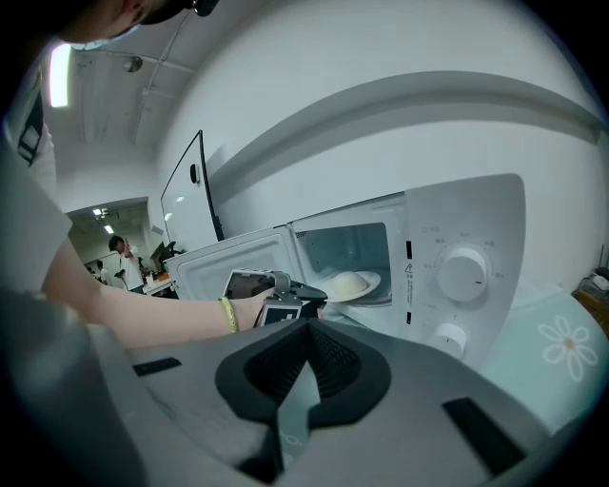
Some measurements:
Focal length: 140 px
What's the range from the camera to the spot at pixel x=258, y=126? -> The camera sees the spot at pixel x=258, y=126 at a depth of 61.3 centimeters.
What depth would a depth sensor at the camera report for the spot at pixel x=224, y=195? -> The distance from the camera to the spot at pixel x=224, y=195 is 108.3 centimeters.
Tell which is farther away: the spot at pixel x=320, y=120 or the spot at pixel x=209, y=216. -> Out of the spot at pixel x=320, y=120 and the spot at pixel x=209, y=216, the one further from the camera is the spot at pixel x=209, y=216.
